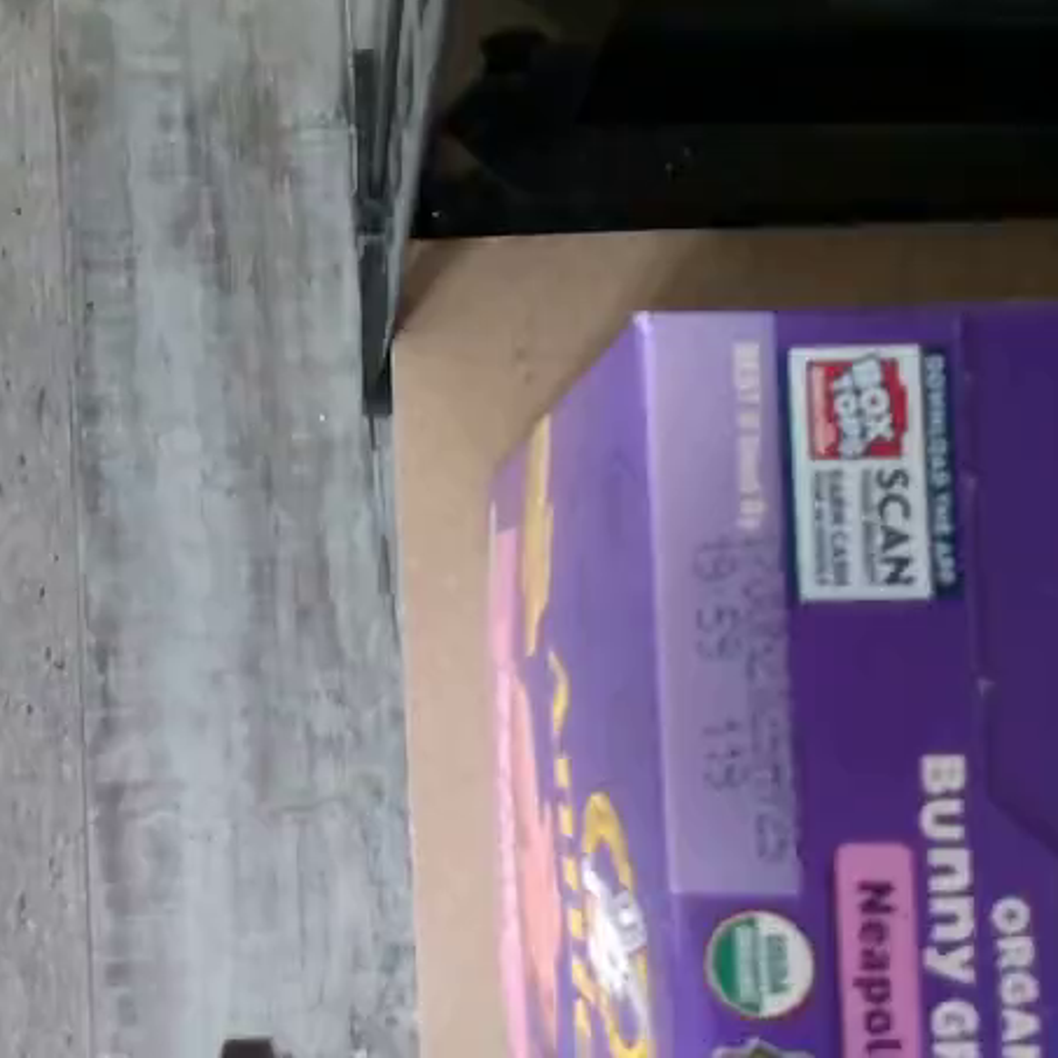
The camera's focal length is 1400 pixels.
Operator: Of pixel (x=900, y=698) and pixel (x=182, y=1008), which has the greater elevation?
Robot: pixel (x=900, y=698)
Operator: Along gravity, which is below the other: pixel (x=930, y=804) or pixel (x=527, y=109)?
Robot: pixel (x=527, y=109)
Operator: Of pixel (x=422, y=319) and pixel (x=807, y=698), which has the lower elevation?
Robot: pixel (x=422, y=319)
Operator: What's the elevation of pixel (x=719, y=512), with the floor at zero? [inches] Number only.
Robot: 10.8
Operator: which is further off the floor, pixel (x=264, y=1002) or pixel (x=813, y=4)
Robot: pixel (x=813, y=4)
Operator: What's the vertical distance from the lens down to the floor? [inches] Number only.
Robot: 16.1
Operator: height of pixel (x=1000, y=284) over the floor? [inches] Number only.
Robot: 3.2
